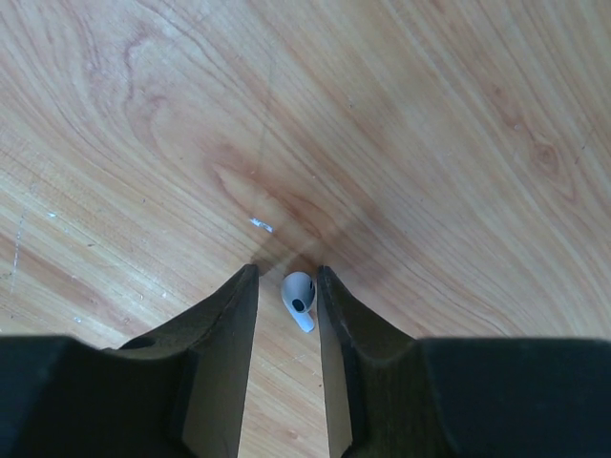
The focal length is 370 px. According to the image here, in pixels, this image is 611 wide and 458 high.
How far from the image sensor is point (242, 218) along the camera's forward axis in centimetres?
13.9

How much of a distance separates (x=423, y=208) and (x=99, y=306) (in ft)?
0.47

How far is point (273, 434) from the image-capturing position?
21.6 cm

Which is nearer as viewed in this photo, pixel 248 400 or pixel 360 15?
pixel 360 15

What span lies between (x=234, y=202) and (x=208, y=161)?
17mm

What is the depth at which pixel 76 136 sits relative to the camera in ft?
0.41

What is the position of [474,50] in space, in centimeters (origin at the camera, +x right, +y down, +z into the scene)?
(5.0, -5.1, 10.6)

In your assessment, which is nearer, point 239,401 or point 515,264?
point 239,401

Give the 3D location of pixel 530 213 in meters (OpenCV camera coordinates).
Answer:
(0.083, -0.005, 0.134)

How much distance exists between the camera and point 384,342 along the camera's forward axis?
0.08 m

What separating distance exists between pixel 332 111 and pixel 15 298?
0.16 m

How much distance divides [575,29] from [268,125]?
0.301 ft

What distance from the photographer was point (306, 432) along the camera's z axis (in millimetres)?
214

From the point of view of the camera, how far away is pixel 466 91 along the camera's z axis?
113 millimetres

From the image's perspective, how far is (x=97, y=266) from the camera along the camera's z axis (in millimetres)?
153

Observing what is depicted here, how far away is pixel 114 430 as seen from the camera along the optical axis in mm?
40
